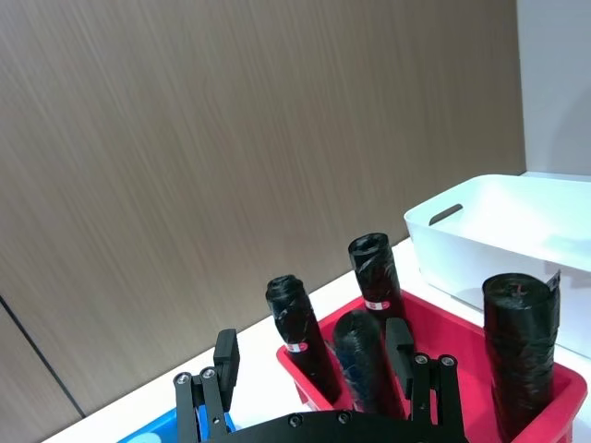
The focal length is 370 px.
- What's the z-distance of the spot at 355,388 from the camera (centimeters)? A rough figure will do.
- Around 28 centimeters.
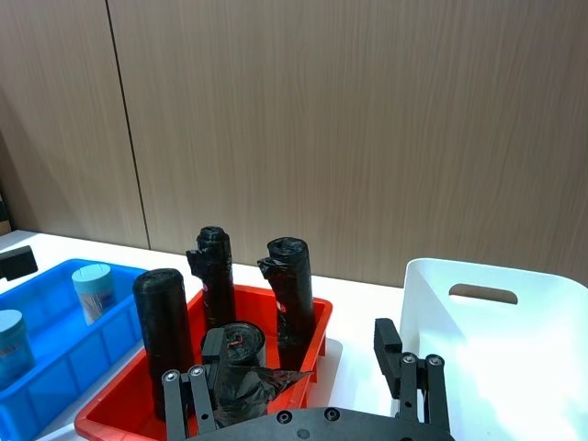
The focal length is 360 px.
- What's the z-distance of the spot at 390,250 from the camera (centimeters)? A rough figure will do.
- Around 60 centimeters.
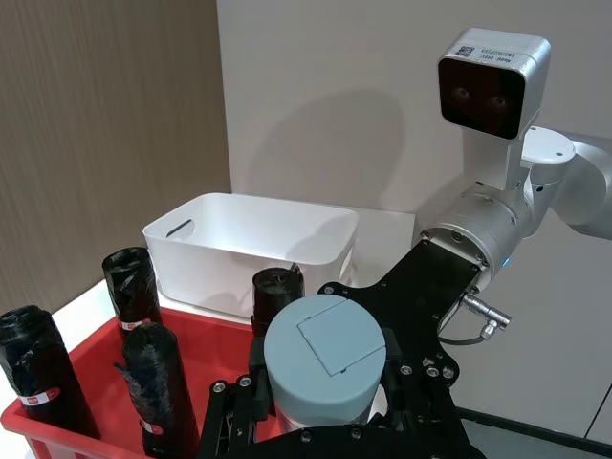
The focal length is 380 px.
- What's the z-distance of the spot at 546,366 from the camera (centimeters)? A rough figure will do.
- Around 101 centimeters.
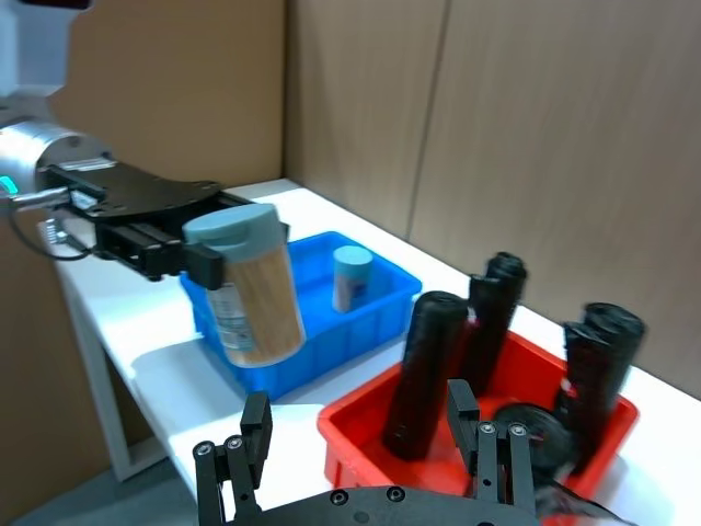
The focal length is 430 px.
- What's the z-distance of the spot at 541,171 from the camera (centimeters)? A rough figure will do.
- Around 57 centimeters.
